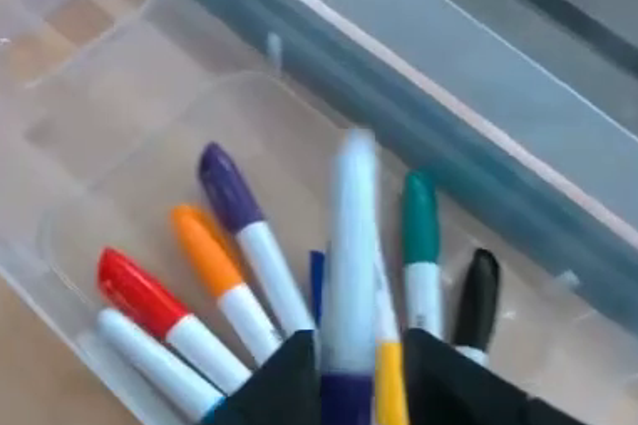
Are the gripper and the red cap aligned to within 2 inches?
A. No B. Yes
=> A.
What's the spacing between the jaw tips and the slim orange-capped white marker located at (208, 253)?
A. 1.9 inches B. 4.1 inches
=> B.
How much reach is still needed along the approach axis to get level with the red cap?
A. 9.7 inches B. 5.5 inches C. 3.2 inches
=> C.
